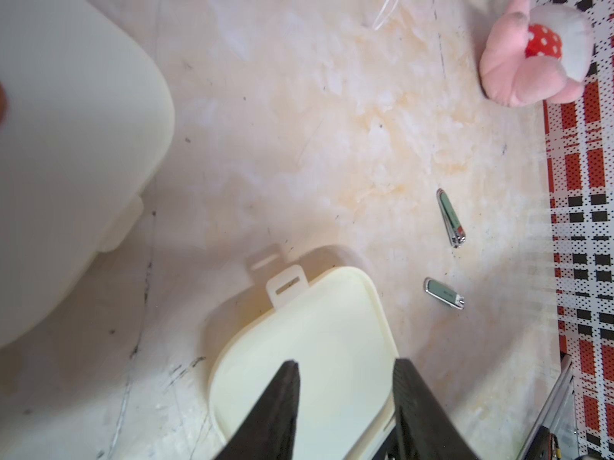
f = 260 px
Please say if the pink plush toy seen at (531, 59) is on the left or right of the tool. right
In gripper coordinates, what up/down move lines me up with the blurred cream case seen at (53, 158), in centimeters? up 7.1 cm
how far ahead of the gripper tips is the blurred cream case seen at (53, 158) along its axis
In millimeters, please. 10 mm
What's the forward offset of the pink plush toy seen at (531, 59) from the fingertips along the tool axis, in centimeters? 23.8 cm
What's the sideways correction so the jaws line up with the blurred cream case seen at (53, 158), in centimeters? left 8.1 cm
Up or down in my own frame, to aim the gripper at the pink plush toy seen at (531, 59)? up
